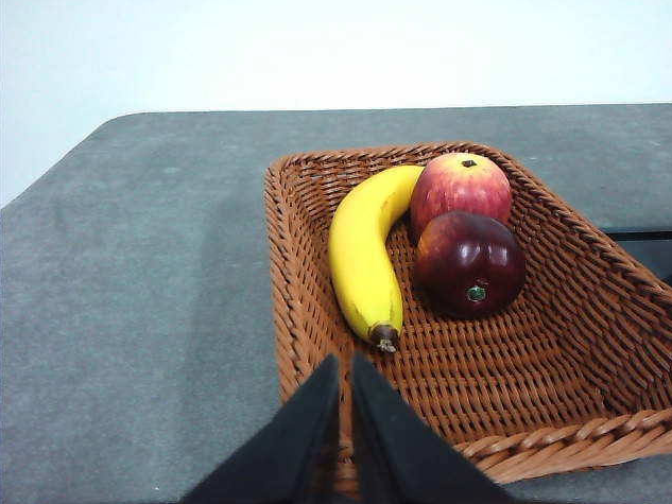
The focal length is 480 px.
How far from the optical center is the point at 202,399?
0.258 meters

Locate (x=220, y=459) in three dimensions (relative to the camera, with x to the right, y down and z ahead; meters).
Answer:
(-0.054, 0.098, 0.229)

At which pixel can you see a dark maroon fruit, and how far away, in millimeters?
[470,265], 268 millimeters

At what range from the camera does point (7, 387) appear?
26.6cm

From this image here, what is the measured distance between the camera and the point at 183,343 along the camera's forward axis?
0.295 m

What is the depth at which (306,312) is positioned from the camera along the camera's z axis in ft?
0.793

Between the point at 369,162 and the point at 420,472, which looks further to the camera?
the point at 369,162

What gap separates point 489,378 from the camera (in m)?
0.255

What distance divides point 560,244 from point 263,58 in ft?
1.594

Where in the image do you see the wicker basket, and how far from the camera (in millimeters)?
(592, 316), 261 millimeters

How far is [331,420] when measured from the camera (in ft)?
0.323

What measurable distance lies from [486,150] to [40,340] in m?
0.344

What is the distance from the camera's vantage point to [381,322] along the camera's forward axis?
0.247 m

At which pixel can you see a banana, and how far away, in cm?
[364,263], 28.2 cm

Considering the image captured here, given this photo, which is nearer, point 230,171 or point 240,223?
point 240,223

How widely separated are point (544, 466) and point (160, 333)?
22.7 centimetres

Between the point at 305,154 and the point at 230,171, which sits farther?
the point at 230,171

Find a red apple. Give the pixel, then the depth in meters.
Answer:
(462, 188), 0.314 meters

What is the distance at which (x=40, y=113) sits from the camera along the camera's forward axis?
2.163 feet

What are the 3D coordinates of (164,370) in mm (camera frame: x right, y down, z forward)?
(-97, 67, 276)

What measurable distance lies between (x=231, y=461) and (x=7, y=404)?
0.796 ft
